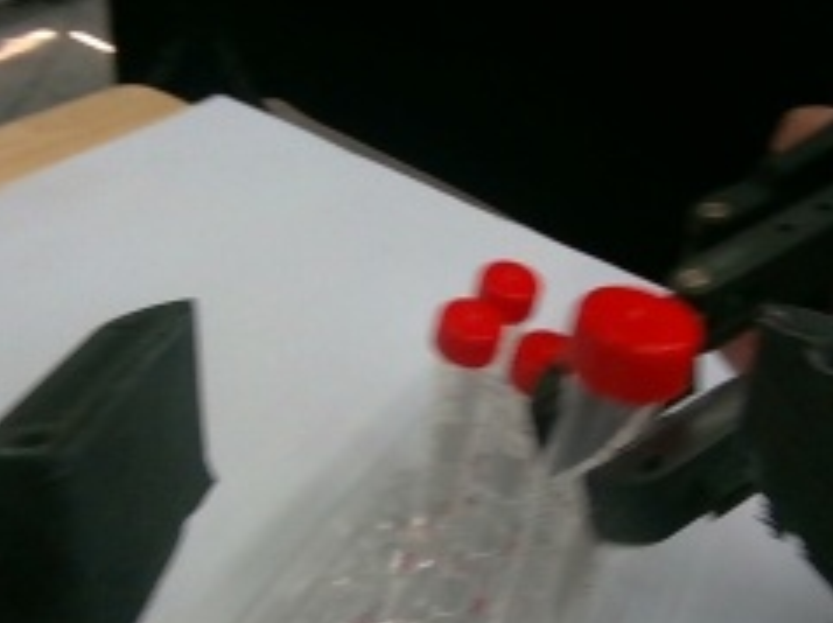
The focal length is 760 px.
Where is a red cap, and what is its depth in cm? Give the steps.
Pixel: (635, 330)
Edges: (577, 333), (693, 359)
Span in pixels = sqrt((693 - 577)**2 + (359 - 333)**2) = 119 px
Physical span ~ 2.3 cm
Distance from the camera = focal length * physical span / span in pixels = 760 * 2.3 / 119 = 14.7 cm
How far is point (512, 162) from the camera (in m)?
1.106
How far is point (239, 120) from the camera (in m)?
0.570
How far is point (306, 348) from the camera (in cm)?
39.2
